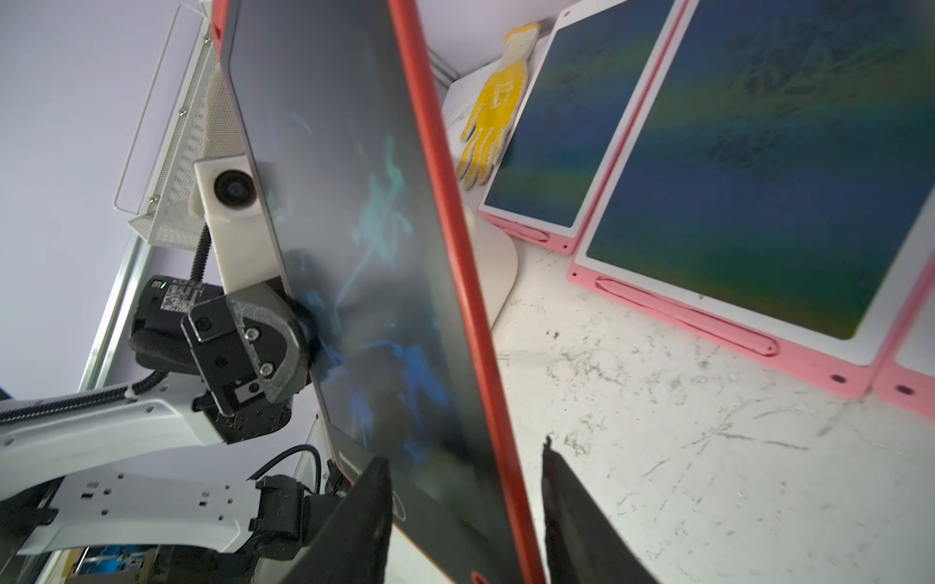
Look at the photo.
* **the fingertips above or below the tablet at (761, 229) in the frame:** below
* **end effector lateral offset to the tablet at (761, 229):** 18.4 cm right
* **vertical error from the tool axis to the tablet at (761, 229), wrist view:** 2.6 cm up
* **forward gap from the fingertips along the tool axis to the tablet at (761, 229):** 13.5 cm
